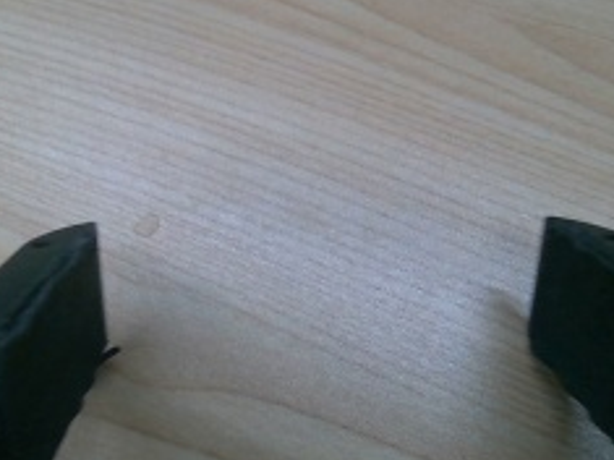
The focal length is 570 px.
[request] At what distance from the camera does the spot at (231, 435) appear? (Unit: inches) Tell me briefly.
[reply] From the viewpoint of this photo, the spot at (231, 435) is 3.8 in away.
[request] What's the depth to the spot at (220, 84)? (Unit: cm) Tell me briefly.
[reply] In this image, the depth of the spot at (220, 84) is roughly 13.3 cm.
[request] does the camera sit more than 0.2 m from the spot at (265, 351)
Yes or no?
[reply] no
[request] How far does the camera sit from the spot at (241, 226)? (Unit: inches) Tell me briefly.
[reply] The estimated depth of the spot at (241, 226) from the camera is 4.5 in.
